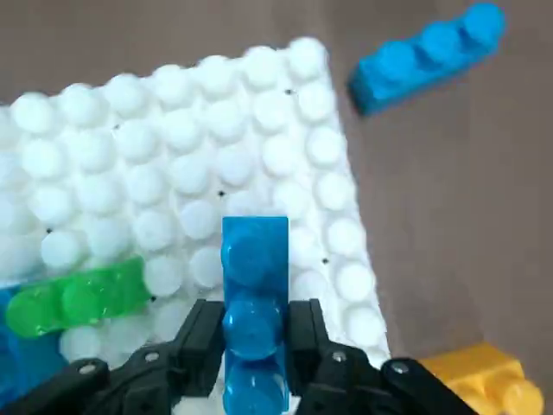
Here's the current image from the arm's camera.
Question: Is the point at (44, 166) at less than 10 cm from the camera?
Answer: no

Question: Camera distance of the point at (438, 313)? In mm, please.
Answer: 264 mm

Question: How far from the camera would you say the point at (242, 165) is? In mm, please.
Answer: 226 mm

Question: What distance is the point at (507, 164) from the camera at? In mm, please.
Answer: 269 mm

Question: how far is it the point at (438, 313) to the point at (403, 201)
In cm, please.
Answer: 9.4 cm

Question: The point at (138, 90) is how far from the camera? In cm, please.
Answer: 22.4 cm

